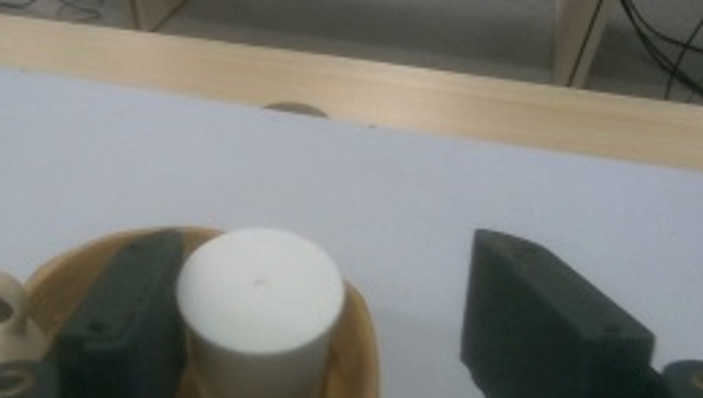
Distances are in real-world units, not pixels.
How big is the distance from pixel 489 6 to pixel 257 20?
2.427ft

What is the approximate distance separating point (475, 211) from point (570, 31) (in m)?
1.489

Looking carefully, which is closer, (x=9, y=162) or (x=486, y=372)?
(x=486, y=372)

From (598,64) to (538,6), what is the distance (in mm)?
363

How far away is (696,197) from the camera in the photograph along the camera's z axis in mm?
276

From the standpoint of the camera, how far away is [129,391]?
6.2 cm

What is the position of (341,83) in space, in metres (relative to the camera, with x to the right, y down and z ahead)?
(-0.007, -0.069, 0.364)

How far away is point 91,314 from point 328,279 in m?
0.040

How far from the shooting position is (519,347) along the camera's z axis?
0.083 m

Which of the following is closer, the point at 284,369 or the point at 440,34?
the point at 284,369

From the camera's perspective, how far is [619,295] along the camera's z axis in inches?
9.10

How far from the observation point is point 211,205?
25.2 centimetres

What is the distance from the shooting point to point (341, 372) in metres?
0.120

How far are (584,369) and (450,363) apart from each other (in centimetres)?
13.7

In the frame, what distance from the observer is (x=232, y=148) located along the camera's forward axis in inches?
11.15

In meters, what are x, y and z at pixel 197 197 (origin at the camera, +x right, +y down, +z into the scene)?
(-0.068, -0.001, 0.255)

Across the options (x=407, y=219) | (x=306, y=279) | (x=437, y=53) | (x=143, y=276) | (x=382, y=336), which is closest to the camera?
(x=143, y=276)

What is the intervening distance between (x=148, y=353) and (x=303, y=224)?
180 millimetres

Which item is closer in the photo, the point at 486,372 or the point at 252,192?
the point at 486,372

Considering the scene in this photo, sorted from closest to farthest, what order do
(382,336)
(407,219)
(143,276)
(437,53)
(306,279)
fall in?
1. (143,276)
2. (306,279)
3. (382,336)
4. (407,219)
5. (437,53)

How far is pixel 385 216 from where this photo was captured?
25.5cm

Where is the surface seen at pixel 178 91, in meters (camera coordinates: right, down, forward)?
(-0.104, -0.065, 0.349)

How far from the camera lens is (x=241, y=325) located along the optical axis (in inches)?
3.42
